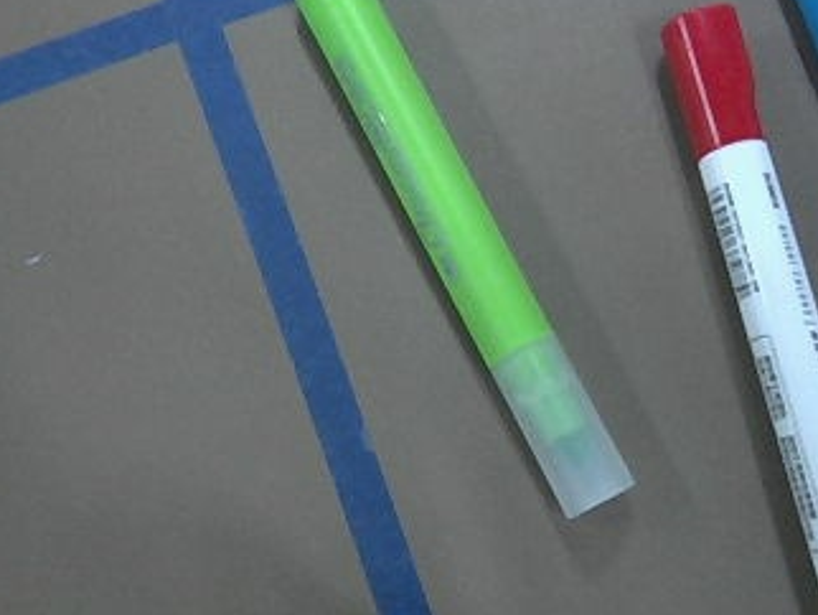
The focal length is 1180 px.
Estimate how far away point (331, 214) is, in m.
0.254
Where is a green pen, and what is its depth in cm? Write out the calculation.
Position in the image: (514, 334)
Endpoints: (421, 243), (487, 209)
Span in the image = sqrt((487 - 421)**2 + (243 - 209)**2) = 74 px
Actual span ~ 1.5 cm
Depth = focal length * actual span / span in the image = 1180 * 1.5 / 74 = 23.9 cm
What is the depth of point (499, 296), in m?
0.239
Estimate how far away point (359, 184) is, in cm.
25.5
